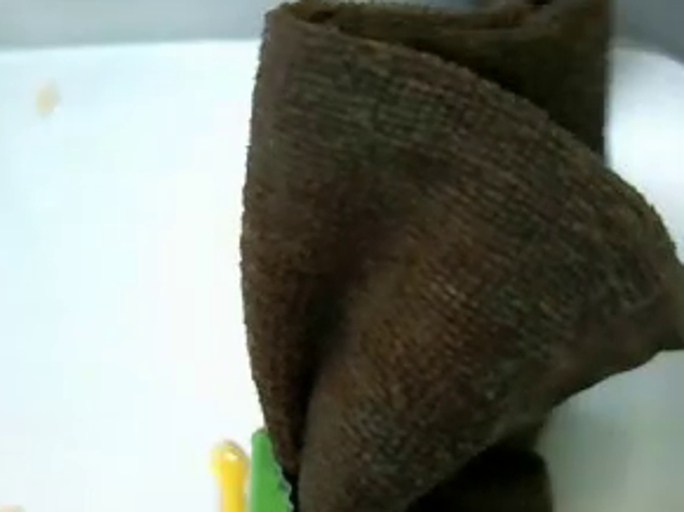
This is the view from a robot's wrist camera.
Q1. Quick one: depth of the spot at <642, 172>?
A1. 6.8 inches

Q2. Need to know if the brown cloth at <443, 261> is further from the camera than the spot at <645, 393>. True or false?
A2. False

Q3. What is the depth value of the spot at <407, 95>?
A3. 4.3 inches

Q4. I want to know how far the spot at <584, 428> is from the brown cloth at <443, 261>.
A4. 3.5 inches

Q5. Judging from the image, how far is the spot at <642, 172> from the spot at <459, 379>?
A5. 3.4 inches

